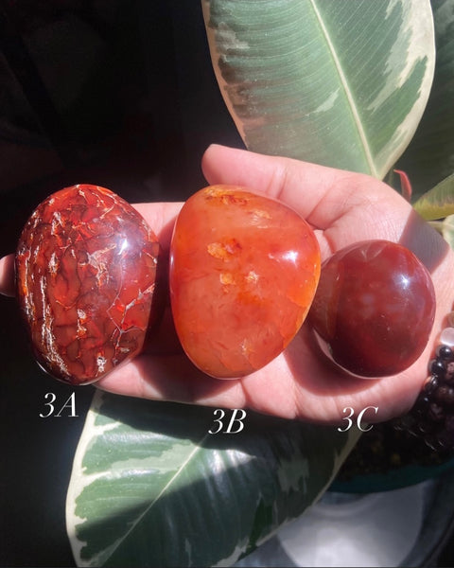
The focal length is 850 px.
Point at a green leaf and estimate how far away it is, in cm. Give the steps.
Pixel: (188, 482)
Opposite edges: (69, 499), (344, 456)
Apparent size = √((344 − 69)² + (499 − 456)²) = 278 px
Actual size ≈ 11.8 cm
Distance from the camera = focal length × actual size / apparent size = 850 × 11.8 / 278 = 36.1 cm
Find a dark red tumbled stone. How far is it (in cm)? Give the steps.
Pixel: (86, 281)
Opposite edges: (82, 383), (88, 185)
Apparent size = √((88 − 82)² + (383 − 185)²) = 198 px
Actual size ≈ 7.2 cm
Distance from the camera = focal length × actual size / apparent size = 850 × 7.2 / 198 = 30.9 cm
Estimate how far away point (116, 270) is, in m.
0.302
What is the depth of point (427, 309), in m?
0.302
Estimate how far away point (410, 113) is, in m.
0.350
